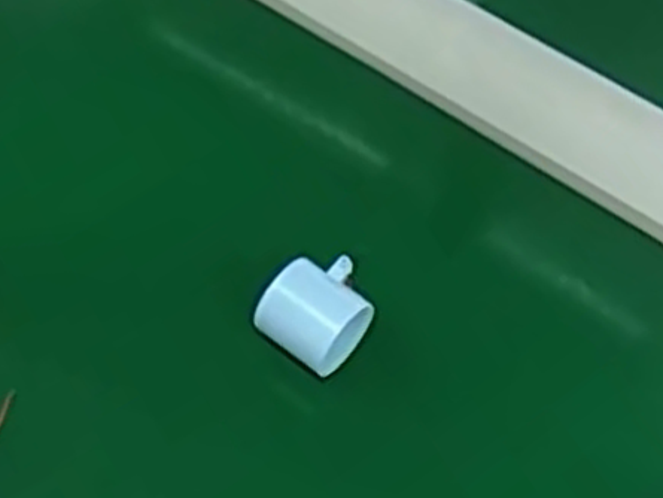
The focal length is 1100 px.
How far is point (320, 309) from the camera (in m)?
0.652
